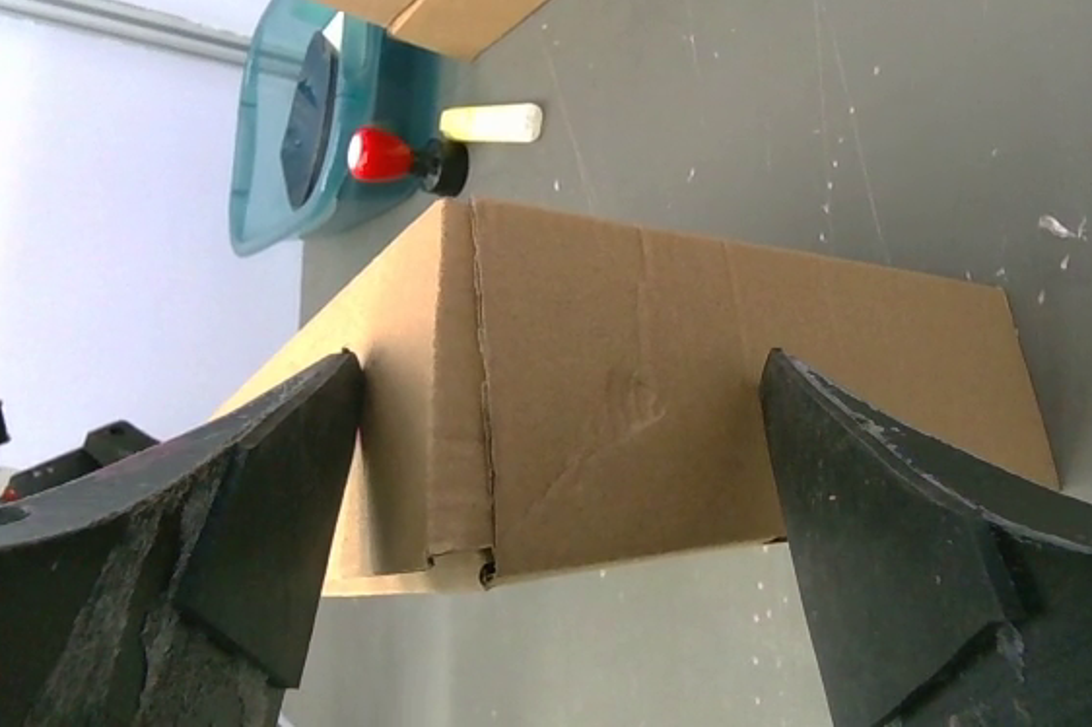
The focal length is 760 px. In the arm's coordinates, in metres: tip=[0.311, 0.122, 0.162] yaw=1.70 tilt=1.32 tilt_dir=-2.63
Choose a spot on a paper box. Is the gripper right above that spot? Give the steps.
Paper box: at (741, 380)
Spot straight below the gripper: (565, 370)
Gap right in the picture ≈ 0.018 m
Gap up in the picture ≈ -0.001 m
Picture right, in the arm's axes = (cos(yaw), sin(yaw)) = (cos(1.70), sin(1.70)) = (-0.129, 0.992)
Picture up, in the arm's axes = (-sin(yaw), cos(yaw)) = (-0.992, -0.129)
Move = gap right · picture right + gap up · picture up = 0.018 · (-0.129, 0.992) + (-0.001) · (-0.992, -0.129) = (-0.001, 0.018) m
Goal = tip + move = (0.311, 0.122) + (-0.001, 0.018) = (0.310, 0.140) m
Distance to move = √((-0.001)² + 0.018²) = 0.018 m
Lined up (within 0.02 m)? 0.018 < 0.02, so yes
